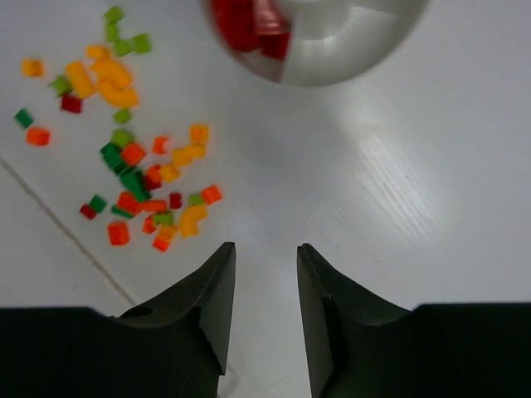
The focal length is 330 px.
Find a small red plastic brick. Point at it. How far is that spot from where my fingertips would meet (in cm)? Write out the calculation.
Where the fingertips would meet: pixel (265, 250), depth ~ 14.9 cm
Small red plastic brick: pixel (70, 104), depth ~ 32.4 cm
Ahead = object depth - fingertip depth = 32.4 - 14.9 = 17.5 cm
Right of the fingertips ~ -19.8 cm
Down from the fingertips ~ -12.1 cm
Distance = sqrt(ahead**2 + right**2 + down**2) = sqrt(17.5**2 + (-19.8)**2 + (-12.1)**2) = 29.1 cm
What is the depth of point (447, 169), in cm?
29.2
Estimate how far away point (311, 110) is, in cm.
29.8
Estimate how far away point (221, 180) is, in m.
0.329
